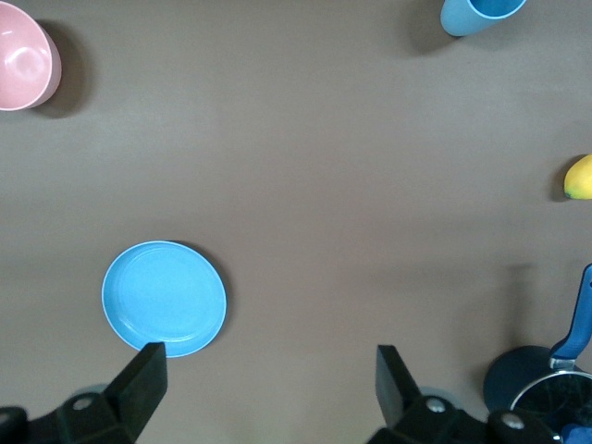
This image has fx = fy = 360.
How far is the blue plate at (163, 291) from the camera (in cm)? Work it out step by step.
Real span ≈ 19.9 cm
Edges: (104, 283), (225, 312)
Span in pixels = √((225 − 104)² + (312 − 283)²) = 124 px
Depth = focal length × real span / span in pixels = 360 × 19.9 / 124 = 57.8 cm
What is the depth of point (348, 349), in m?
0.608
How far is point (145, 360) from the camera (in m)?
0.131
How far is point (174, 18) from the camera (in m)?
0.507
